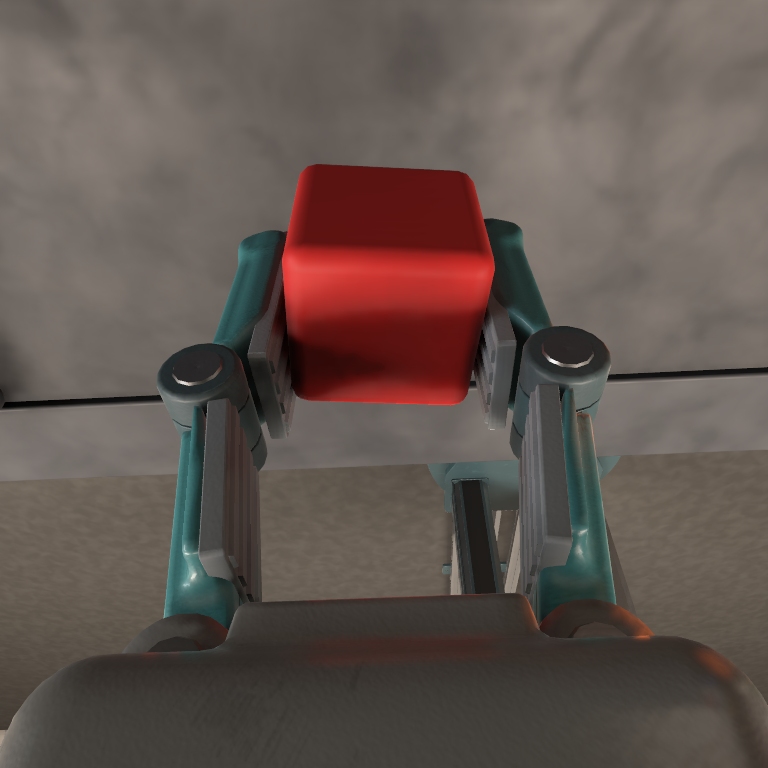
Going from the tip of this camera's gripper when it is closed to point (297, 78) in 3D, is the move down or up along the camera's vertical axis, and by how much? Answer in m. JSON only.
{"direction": "up", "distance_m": 0.082}

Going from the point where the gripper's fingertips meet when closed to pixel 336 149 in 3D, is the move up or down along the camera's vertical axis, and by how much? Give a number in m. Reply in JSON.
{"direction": "up", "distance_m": 0.065}

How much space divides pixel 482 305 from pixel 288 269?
0.116 ft

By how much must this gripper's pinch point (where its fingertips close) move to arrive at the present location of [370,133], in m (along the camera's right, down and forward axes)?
(-0.004, -0.069, 0.070)

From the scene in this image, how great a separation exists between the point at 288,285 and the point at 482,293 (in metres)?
0.035

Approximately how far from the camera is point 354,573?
2174 millimetres

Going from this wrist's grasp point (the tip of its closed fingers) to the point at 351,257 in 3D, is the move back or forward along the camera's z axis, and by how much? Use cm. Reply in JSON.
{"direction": "back", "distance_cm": 3.4}

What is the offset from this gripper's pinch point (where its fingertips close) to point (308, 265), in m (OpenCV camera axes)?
(-0.013, -0.002, -0.034)

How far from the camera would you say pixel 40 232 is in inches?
9.10

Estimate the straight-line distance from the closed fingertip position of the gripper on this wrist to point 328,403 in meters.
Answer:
0.163

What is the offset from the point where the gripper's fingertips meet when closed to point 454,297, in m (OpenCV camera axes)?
(0.013, 0.003, -0.030)

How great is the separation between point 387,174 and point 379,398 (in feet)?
0.152

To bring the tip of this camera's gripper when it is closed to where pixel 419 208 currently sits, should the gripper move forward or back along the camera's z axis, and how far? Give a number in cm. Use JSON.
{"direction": "back", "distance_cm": 2.3}

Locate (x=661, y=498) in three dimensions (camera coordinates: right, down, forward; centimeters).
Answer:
(87.2, 36.0, 185.2)

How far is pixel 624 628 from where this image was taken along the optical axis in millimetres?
67

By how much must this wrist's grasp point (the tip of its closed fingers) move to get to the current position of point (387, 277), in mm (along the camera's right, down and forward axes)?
(1, 0, -33)

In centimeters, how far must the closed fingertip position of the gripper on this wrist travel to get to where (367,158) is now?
9.9

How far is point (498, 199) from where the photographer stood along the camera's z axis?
223mm

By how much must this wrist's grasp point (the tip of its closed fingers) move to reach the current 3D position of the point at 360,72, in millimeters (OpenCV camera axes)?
(-7, -83, 56)

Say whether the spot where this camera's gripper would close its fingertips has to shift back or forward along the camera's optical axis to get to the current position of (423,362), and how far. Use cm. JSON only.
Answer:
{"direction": "back", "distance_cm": 1.9}
